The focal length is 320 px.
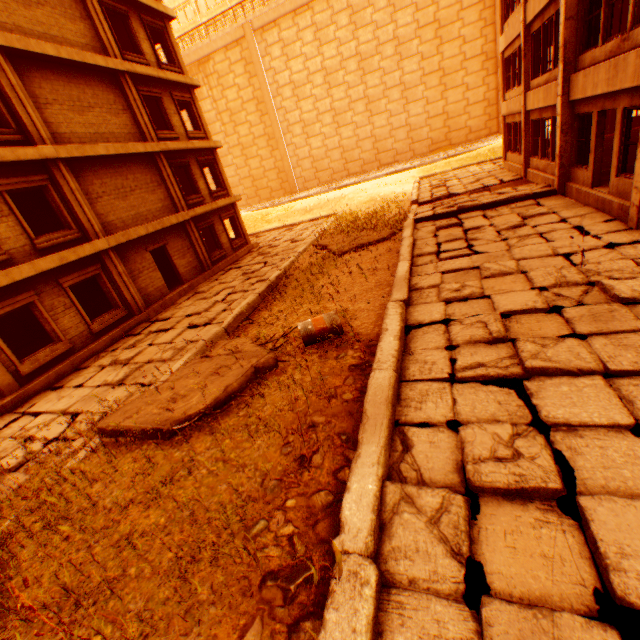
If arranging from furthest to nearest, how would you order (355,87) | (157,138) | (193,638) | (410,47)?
(355,87) → (410,47) → (157,138) → (193,638)

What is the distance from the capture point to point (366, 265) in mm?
11453

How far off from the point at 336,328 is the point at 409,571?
4.49 m

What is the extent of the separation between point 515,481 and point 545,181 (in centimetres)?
1396

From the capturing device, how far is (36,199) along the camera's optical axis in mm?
11719

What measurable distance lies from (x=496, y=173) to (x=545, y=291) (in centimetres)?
1601

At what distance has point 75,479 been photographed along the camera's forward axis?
5.08 meters

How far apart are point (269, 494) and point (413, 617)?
1.66m

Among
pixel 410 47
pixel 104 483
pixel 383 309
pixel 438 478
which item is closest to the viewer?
pixel 438 478

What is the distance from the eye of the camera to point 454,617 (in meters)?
2.31

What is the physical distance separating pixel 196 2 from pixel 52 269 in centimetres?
5442

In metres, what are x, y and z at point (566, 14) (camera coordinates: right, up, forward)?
(7.03, 8.71, 9.12)

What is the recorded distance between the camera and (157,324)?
40.6 ft

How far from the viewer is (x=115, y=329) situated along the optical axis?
1203 centimetres

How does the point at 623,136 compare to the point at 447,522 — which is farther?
the point at 623,136

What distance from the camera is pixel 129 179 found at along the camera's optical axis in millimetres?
13539

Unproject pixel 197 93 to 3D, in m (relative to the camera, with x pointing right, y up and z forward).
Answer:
(-15.65, 28.93, 40.88)

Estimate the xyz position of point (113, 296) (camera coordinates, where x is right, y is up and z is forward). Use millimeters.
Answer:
(-7920, 901, 12273)

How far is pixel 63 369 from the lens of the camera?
10.1 metres

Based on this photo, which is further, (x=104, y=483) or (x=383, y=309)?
(x=383, y=309)

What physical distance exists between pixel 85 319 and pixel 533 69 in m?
20.0

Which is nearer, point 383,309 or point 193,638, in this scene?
point 193,638

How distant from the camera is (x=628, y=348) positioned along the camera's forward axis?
161 inches
